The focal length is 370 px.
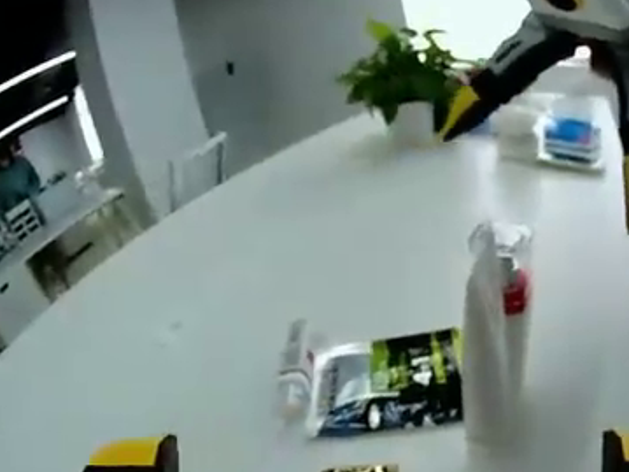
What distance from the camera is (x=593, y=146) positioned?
2.156 feet

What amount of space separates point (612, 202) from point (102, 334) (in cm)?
93.0

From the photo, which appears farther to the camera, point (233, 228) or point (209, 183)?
point (209, 183)

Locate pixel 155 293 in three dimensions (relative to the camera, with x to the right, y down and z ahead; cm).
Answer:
(-30.3, 9.9, 64.7)

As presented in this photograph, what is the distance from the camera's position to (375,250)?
0.56m

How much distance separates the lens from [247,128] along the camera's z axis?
3.06m

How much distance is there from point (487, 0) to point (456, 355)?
2.30 m

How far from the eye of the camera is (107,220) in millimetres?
3470

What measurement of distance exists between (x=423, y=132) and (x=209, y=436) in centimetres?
93.2

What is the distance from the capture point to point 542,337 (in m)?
0.31

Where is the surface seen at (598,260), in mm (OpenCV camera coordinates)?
(362, 22, 376)

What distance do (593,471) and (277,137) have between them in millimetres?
3016

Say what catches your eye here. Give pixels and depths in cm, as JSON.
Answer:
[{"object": "green-black sachet", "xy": [391, 383], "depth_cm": 32.2}, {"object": "small tube", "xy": [296, 367], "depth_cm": 34.6}, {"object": "white table", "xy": [184, 321], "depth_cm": 53.3}, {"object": "tall white tube", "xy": [487, 357], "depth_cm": 17.4}, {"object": "potted plant", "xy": [412, 67], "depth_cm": 91.9}, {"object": "red-capped jar", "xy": [515, 290], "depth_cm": 20.7}]

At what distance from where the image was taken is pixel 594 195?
20.42 inches

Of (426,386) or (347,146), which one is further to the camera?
(347,146)

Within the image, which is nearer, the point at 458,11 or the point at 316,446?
the point at 316,446

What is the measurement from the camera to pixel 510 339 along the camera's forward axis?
0.712 ft

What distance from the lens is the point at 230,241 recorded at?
0.76 metres
